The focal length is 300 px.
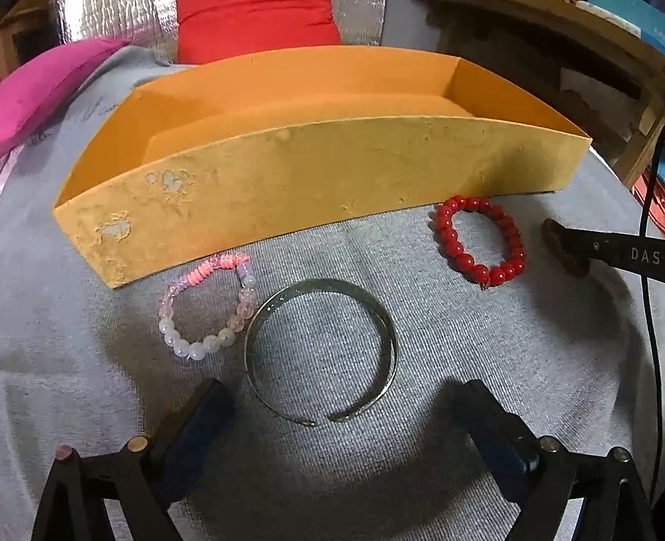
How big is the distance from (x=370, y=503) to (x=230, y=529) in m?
0.053

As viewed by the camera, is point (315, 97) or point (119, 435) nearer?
point (119, 435)

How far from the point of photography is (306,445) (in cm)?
9.3

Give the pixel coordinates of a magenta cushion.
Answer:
(29, 113)

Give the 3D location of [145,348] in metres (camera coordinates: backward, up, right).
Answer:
(-0.114, -0.034, -0.088)

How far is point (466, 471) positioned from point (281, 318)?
10.0 cm

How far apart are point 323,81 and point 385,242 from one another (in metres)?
0.216

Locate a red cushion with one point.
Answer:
[255, 13]

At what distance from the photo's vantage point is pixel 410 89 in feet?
0.959

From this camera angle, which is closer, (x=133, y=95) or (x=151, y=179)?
(x=151, y=179)

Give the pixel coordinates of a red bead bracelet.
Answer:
(452, 244)

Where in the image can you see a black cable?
[647,307]

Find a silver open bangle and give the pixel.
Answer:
(250,349)

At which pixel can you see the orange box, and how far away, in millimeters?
(293, 186), 129 millimeters

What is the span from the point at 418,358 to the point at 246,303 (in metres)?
0.077

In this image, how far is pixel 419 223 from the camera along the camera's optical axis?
160 mm

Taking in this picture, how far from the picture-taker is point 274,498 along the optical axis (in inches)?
3.16

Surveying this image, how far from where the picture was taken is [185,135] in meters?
0.233

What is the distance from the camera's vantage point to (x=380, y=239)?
15.1 centimetres

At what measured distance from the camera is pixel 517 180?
6.84 inches

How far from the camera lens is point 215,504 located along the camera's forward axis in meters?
0.077

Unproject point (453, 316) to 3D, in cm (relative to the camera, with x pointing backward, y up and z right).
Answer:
(-12.5, -2.0, 5.5)

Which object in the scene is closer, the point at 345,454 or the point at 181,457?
the point at 181,457
